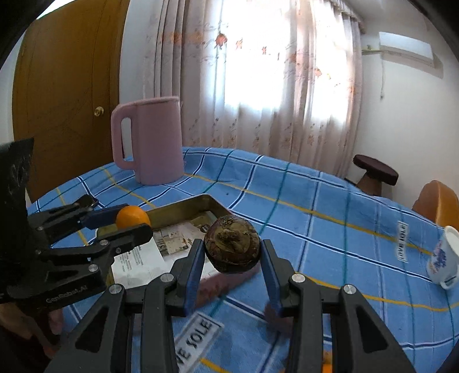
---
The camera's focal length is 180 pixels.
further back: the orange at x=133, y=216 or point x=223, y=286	point x=223, y=286
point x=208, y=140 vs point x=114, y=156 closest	point x=114, y=156
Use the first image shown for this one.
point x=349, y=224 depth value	292 mm
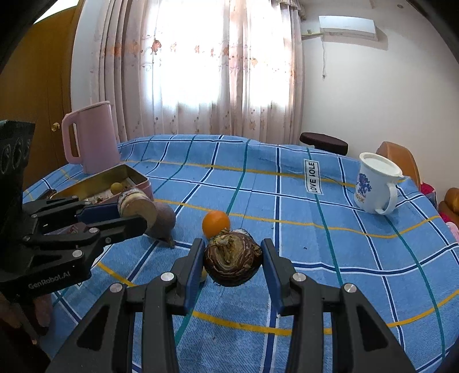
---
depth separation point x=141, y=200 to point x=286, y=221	113 mm
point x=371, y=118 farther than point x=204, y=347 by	1414 mm
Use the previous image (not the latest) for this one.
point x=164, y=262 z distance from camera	218 mm
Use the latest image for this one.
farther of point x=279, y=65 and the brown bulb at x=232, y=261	point x=279, y=65
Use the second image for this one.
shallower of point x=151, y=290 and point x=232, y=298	point x=151, y=290
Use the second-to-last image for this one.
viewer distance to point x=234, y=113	1121 mm
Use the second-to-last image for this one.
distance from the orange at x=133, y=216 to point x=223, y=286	123 mm
